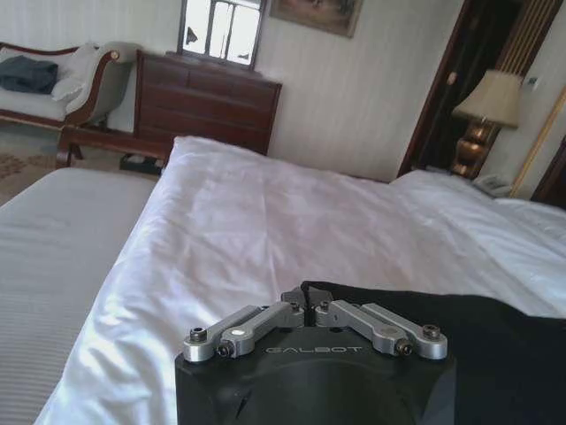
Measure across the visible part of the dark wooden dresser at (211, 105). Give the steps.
Actual size ≈ 113.7 cm
Endpoints: (136, 94), (274, 114)
Apparent size = √((274 − 136)² + (114 − 94)²) = 139 px
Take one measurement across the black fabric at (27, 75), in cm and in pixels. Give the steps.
Actual size ≈ 25.8 cm
Endpoints: (26, 92), (30, 59)
Apparent size = √((30 − 26)² + (92 − 59)²) = 33 px
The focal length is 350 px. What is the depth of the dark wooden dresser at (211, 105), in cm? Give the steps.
Distance = focal length × actual size / apparent size = 350 × 113.7 / 139 = 286.3 cm
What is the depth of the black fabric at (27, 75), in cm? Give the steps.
Distance = focal length × actual size / apparent size = 350 × 25.8 / 33 = 273.6 cm
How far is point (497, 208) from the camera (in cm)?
147.7
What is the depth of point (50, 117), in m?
2.540
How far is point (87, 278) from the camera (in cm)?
87.0
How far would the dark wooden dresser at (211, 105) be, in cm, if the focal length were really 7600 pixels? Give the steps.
Distance = focal length × actual size / apparent size = 7600 × 113.7 / 139 = 6216.7 cm
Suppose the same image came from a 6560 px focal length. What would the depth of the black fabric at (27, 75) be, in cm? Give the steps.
Distance = focal length × actual size / apparent size = 6560 × 25.8 / 33 = 5128.7 cm
